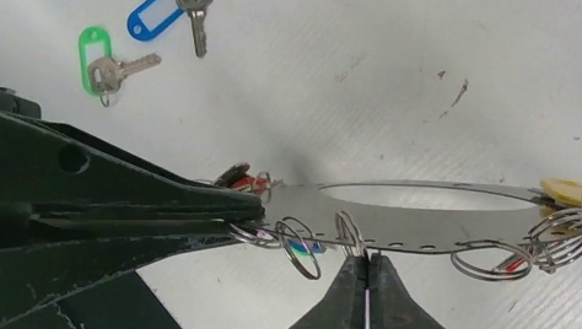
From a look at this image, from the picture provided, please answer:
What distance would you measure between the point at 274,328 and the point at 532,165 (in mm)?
185

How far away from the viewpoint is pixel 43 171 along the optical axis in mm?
139

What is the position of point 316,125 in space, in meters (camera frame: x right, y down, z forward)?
(0.017, -0.024, 0.334)

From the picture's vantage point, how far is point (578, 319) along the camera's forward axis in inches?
10.48

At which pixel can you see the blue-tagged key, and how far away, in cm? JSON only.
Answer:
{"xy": [170, 7], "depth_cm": 37.9}

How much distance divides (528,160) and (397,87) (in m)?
0.088

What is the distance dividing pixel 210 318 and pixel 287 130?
0.131 metres

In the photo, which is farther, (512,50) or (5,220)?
(512,50)

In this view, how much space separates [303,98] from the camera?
0.338 meters

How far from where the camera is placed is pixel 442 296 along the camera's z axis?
295mm

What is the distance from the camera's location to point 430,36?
313 mm

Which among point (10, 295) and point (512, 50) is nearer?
point (10, 295)

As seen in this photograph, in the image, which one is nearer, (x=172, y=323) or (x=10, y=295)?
(x=10, y=295)

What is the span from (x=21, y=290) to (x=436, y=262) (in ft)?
0.729

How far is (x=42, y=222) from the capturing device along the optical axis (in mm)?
142

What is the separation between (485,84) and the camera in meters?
0.298

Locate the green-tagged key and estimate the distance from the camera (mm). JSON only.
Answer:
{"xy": [108, 60], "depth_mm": 391}

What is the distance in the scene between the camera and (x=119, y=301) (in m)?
0.373

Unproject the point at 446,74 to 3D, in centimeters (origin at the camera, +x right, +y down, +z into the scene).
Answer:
(9.2, -5.3, 30.7)
